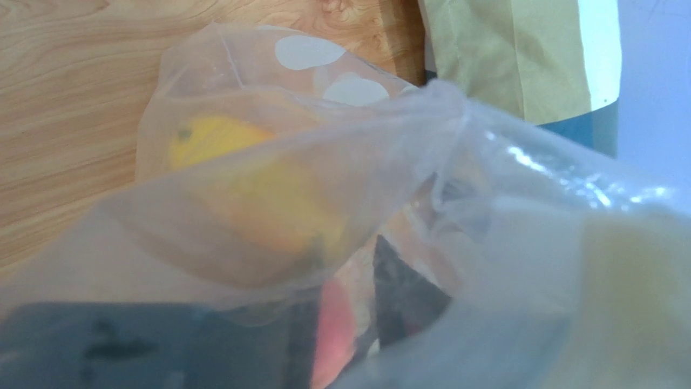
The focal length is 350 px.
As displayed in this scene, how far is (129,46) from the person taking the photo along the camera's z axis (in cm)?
17.5

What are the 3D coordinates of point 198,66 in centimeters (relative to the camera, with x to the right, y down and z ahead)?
(-8.6, -7.5, 19.8)

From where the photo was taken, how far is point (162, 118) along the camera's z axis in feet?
0.60

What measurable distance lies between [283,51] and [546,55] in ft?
0.78

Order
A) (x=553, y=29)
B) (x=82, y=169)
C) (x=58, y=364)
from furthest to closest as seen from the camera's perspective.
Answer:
(x=553, y=29), (x=82, y=169), (x=58, y=364)

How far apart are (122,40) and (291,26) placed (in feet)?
0.38

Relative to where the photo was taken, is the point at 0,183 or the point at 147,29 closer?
the point at 0,183

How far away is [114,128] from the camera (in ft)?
0.56

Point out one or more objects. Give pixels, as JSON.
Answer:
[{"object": "fake food", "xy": [243, 191]}, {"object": "zip-top bag", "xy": [341, 162]}]

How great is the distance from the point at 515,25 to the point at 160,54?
0.28 meters

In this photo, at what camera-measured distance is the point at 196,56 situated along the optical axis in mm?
198

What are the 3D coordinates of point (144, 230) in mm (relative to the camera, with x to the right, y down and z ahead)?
(-99, 16, 168)

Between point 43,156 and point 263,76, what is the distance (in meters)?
0.12

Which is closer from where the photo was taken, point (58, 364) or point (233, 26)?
point (58, 364)

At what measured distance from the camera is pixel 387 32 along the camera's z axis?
339mm

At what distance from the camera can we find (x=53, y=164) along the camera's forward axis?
0.510ft

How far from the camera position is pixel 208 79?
20.0 centimetres

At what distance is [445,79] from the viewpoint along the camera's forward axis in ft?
1.09
